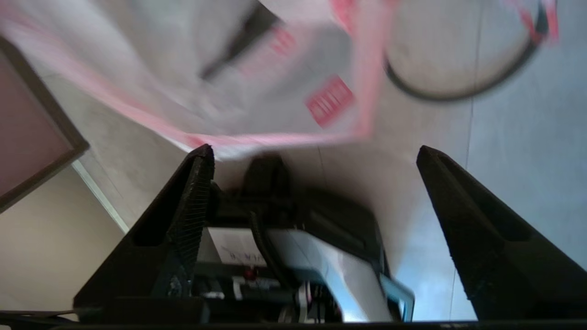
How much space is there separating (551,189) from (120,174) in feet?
3.320

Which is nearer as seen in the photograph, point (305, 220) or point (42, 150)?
point (305, 220)

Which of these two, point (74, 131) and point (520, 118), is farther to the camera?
point (74, 131)

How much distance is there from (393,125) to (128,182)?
2.304ft

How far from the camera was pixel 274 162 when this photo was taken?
66.2cm

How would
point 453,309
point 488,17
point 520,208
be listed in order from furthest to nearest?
1. point 453,309
2. point 520,208
3. point 488,17

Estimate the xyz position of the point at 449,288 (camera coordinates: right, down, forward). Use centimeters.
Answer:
(42.4, 33.6, 81.0)

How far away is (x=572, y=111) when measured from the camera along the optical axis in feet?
1.694

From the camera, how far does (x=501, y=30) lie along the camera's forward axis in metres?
0.474

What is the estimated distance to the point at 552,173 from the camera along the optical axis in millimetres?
582

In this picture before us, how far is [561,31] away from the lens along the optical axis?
457 millimetres

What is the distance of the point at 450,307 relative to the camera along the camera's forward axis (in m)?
0.851

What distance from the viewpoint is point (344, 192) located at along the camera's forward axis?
2.386 ft

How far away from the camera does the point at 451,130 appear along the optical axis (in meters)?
0.587

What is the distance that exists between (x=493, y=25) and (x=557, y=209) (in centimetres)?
41.3

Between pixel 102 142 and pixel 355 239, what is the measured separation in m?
0.659

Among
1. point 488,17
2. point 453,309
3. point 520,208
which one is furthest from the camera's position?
point 453,309

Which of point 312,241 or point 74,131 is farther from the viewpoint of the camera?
point 74,131

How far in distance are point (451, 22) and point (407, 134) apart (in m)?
0.218

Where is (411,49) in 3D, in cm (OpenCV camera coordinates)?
(20.5, -20.7, 51.9)

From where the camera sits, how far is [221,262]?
534 mm

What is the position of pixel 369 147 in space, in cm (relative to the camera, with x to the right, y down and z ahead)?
(16.3, -4.2, 64.9)

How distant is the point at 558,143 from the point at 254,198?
58.1 centimetres
